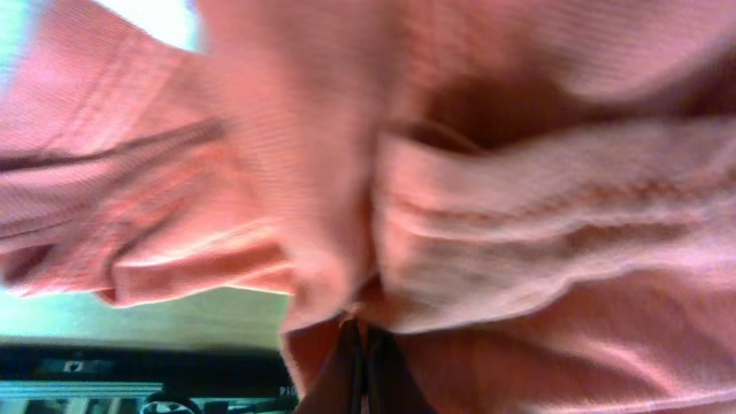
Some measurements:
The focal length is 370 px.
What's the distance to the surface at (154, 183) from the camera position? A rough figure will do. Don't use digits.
Ten centimetres.
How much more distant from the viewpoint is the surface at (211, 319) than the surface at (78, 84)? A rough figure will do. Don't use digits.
Thirteen centimetres.
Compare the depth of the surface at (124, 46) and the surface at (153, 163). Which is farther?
The surface at (153, 163).
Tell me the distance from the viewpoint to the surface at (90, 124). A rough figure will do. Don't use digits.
Nine centimetres.
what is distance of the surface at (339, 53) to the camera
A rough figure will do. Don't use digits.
Seven centimetres.
